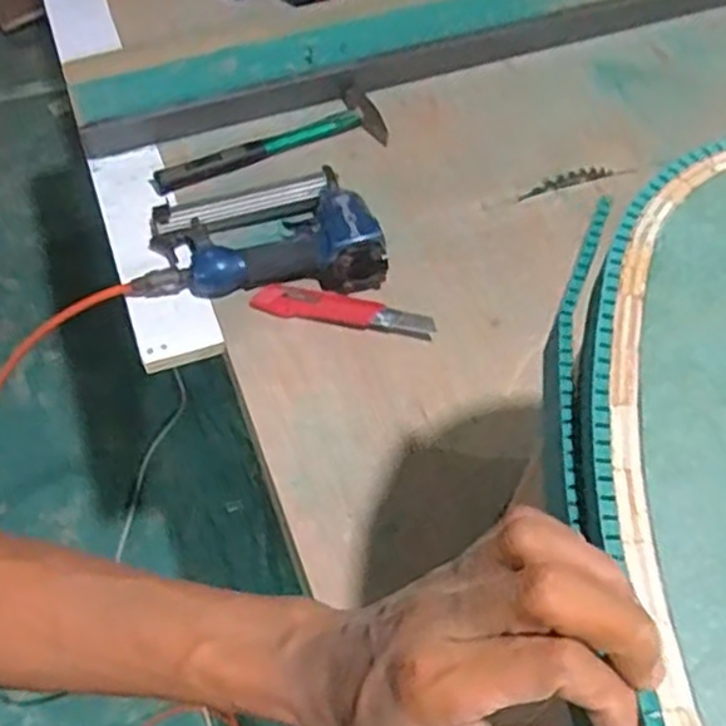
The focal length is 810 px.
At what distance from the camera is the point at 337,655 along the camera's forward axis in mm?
307

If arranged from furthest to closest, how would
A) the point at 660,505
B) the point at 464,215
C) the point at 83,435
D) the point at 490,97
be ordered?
the point at 83,435 > the point at 490,97 > the point at 464,215 > the point at 660,505

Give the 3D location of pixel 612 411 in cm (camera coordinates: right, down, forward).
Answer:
(9.8, 2.0, 33.5)

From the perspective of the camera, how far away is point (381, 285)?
829 mm

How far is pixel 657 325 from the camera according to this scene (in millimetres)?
361

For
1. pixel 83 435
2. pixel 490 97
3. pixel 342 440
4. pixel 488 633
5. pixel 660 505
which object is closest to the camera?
pixel 488 633

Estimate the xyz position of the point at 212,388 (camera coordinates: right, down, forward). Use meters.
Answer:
(-0.325, 0.055, 1.716)

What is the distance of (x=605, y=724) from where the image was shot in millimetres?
260

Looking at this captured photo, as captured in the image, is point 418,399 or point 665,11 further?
point 665,11

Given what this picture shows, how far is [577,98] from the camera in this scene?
1.018 metres

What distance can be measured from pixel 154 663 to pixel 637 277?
0.270 meters

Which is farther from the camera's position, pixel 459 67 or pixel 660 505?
pixel 459 67

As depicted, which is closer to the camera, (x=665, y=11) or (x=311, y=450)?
(x=311, y=450)

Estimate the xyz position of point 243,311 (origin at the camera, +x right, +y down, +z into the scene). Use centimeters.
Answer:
(-12.2, -5.1, 82.1)

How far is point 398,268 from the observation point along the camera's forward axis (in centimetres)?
85.0

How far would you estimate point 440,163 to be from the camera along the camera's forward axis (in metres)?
0.950

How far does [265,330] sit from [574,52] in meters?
0.548

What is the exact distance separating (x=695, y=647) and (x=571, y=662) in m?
0.057

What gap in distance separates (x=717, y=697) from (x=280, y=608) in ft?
0.549

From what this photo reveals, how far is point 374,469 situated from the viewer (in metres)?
0.717

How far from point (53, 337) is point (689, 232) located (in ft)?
4.989

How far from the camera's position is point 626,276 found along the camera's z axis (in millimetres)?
373

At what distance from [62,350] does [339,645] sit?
152.7cm
